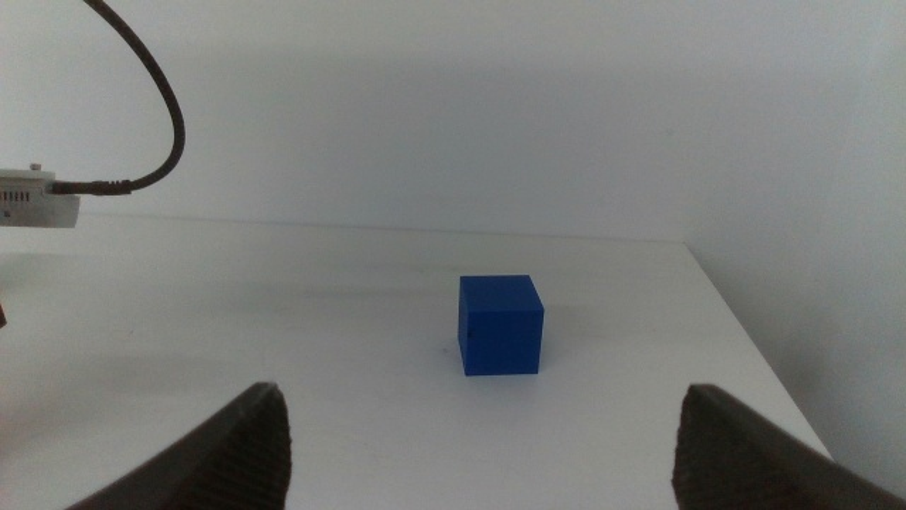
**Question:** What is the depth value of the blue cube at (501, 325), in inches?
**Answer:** about 16.3 inches

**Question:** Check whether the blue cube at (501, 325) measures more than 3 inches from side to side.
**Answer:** no

